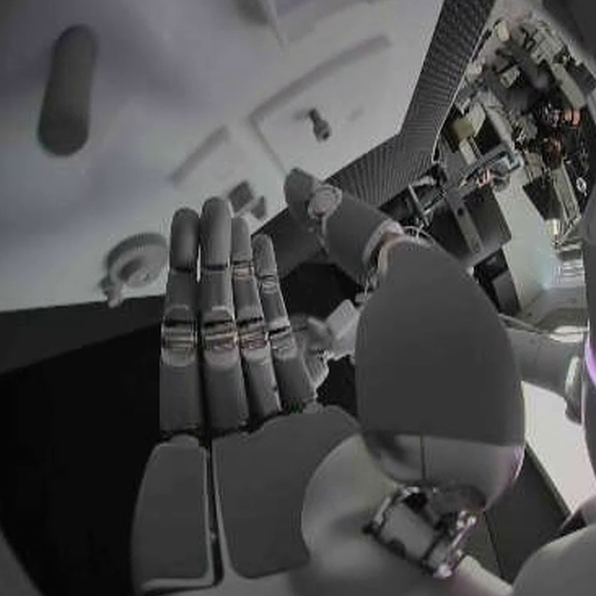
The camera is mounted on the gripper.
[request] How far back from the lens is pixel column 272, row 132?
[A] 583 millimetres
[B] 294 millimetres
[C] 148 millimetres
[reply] C
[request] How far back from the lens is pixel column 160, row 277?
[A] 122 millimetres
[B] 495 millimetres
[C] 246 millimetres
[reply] C
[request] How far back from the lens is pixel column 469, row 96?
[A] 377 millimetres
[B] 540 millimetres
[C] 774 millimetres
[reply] C
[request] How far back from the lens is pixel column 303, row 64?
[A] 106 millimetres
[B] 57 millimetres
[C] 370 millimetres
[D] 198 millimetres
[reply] A
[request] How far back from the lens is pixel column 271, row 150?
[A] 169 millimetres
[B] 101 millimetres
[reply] A
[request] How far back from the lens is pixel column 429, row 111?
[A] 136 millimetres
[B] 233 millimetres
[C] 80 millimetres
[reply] B
